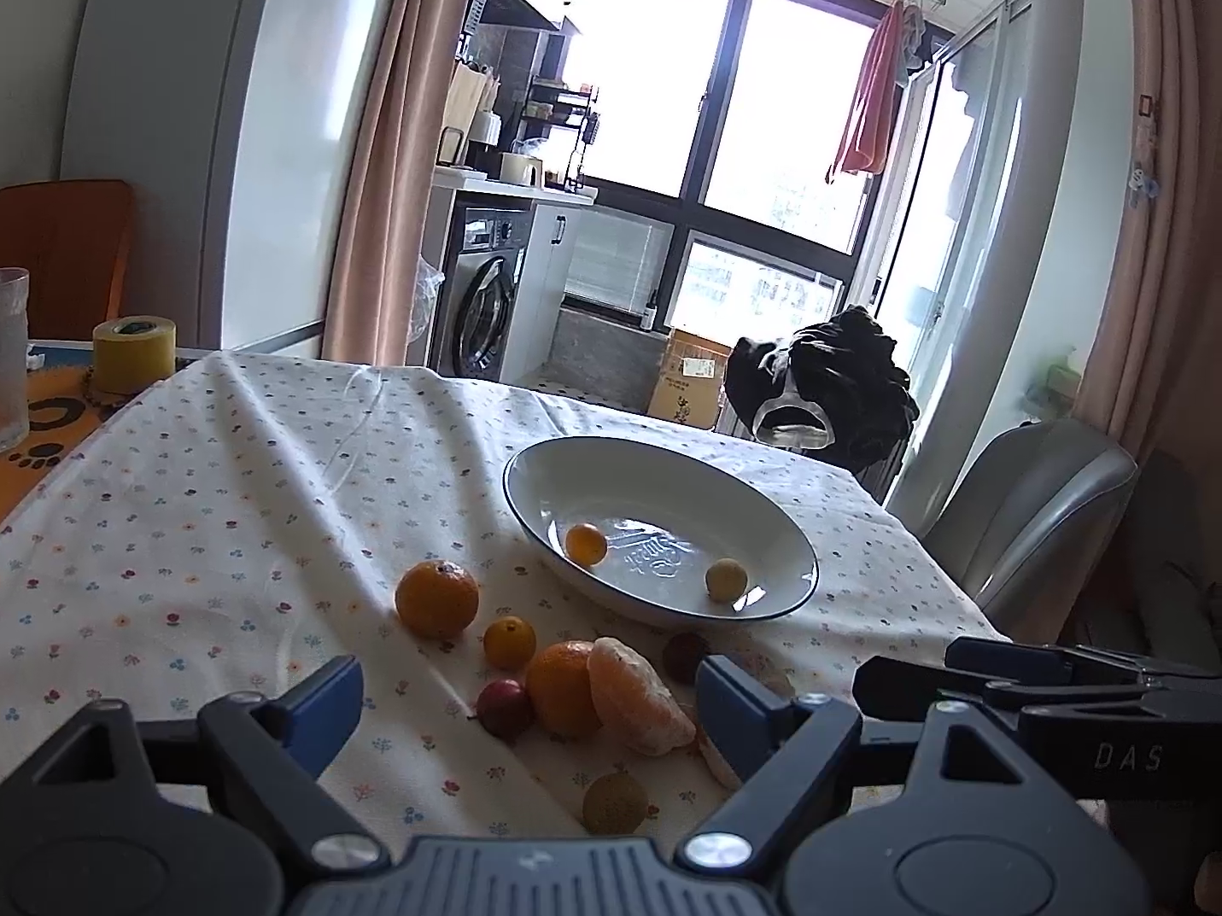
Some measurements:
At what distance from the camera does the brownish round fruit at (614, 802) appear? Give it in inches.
approximately 8.7 inches
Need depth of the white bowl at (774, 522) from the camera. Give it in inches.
approximately 16.6 inches
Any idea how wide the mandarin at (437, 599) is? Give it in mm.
approximately 39 millimetres
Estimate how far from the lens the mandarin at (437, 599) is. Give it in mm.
approximately 293 millimetres
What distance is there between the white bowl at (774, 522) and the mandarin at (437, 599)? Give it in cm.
approximately 25.3 centimetres
